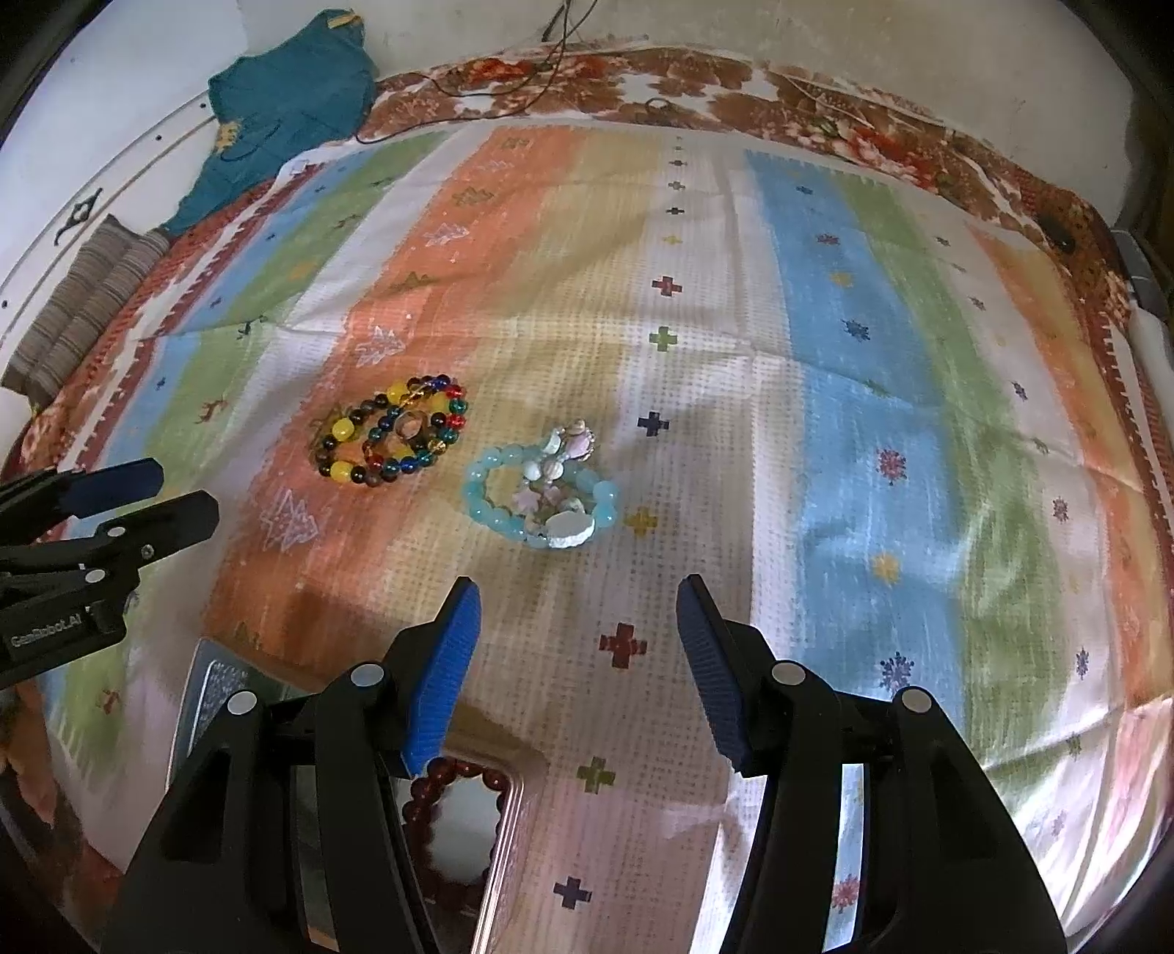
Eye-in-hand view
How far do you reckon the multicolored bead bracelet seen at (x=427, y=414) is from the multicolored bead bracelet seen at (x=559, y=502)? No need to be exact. approx. 10 cm
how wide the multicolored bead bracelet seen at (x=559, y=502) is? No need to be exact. approx. 7 cm
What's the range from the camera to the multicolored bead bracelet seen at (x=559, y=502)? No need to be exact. approx. 22 cm
